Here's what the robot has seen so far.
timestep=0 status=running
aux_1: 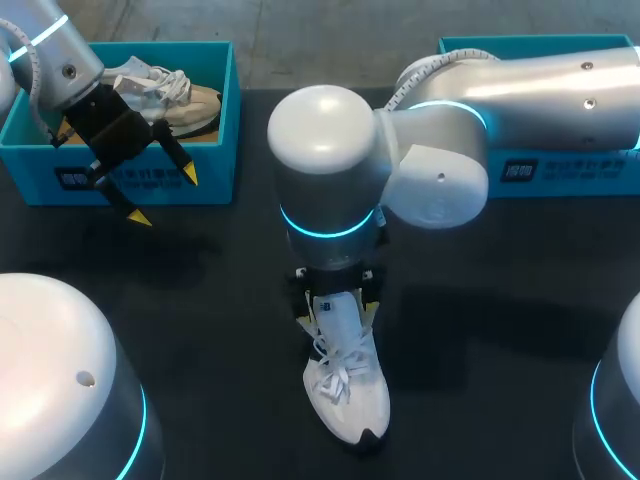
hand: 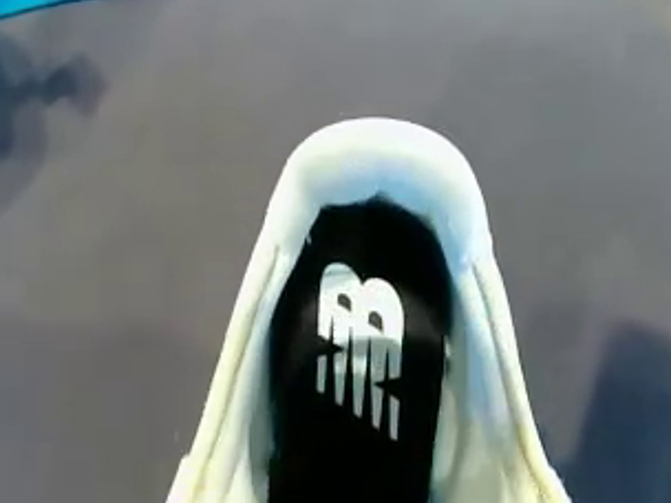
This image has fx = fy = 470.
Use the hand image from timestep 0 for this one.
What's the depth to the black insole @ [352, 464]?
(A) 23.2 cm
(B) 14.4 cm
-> (B) 14.4 cm
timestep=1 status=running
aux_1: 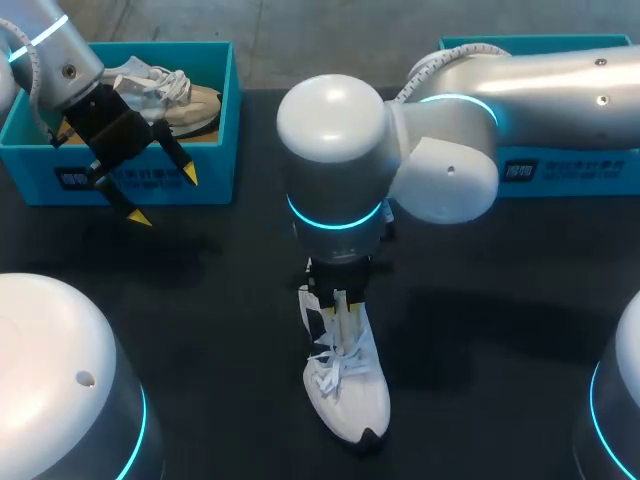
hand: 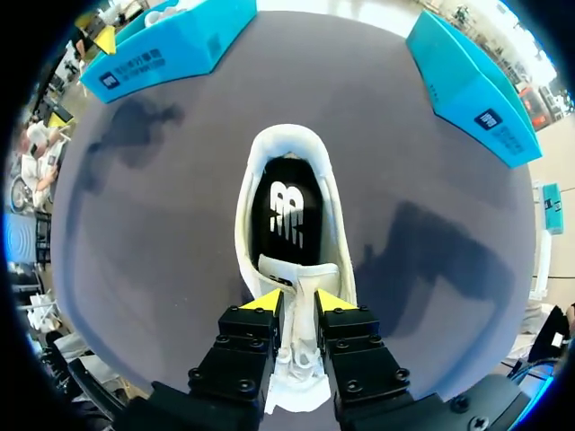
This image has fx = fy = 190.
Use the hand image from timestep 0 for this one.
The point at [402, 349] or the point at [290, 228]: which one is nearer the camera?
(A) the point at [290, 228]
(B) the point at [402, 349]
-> (A) the point at [290, 228]
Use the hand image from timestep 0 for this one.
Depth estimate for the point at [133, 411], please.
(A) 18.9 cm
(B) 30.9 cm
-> (A) 18.9 cm
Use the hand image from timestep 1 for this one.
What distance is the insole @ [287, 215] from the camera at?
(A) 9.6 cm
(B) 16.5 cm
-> (B) 16.5 cm
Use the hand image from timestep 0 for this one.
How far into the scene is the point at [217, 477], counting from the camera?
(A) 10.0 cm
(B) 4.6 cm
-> (A) 10.0 cm
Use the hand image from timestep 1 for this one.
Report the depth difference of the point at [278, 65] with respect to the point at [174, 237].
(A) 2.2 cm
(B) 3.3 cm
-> (B) 3.3 cm
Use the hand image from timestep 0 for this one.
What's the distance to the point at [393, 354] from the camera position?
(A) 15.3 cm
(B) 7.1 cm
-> (A) 15.3 cm
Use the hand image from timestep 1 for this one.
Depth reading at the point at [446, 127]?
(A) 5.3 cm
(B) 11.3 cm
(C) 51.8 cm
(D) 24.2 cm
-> (D) 24.2 cm
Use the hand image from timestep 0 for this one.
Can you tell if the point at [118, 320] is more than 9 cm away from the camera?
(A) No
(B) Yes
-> (B) Yes
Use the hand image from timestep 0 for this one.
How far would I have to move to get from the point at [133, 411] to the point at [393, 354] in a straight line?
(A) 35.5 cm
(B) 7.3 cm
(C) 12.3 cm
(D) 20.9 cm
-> (C) 12.3 cm
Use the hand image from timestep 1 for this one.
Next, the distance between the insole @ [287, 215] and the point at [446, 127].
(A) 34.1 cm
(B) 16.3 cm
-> (A) 34.1 cm
